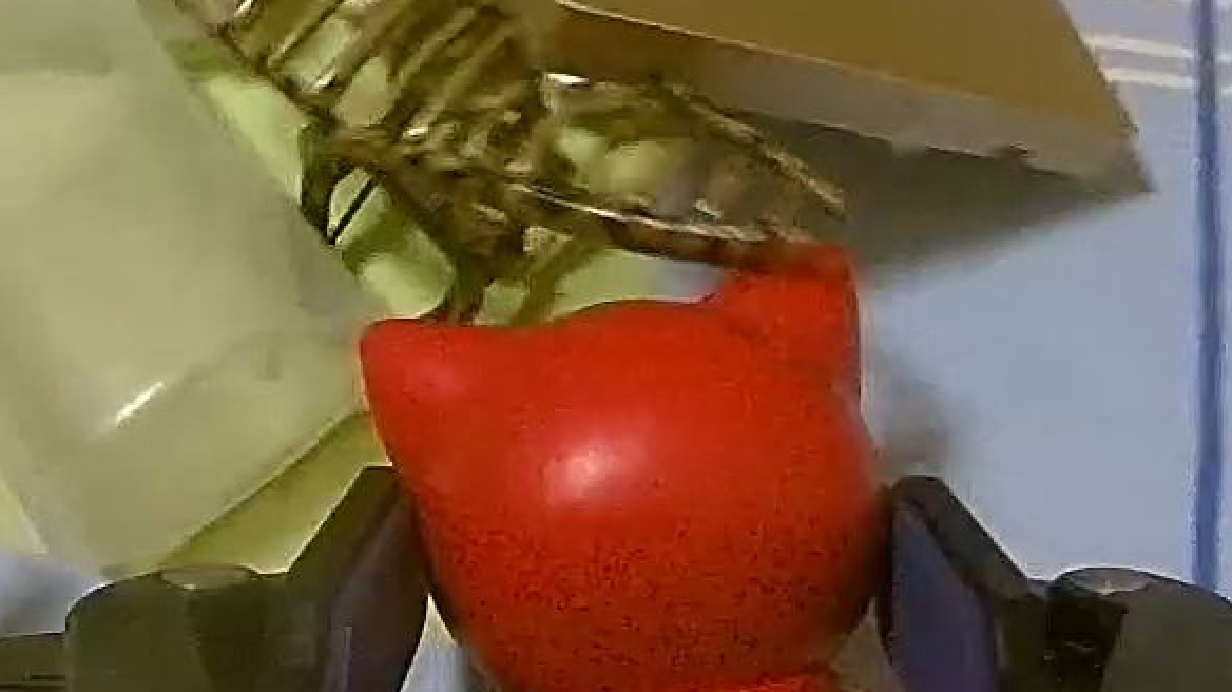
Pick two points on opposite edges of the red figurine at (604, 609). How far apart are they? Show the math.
True size ≈ 3.5 cm
Edges: (450, 622), (873, 588)
Apparent size = √((873 - 450)² + (622 - 588)²) = 424 px
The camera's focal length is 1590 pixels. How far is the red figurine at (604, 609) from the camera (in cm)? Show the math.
Depth = focal length · true size / apparent size = 1590 · 3.5 / 424 = 13.1 cm
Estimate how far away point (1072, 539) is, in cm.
18.6
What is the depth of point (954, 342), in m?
0.203
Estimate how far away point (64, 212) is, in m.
0.196
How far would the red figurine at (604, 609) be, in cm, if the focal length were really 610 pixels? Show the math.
Depth = focal length · true size / apparent size = 610 · 3.5 / 424 = 5.0 cm
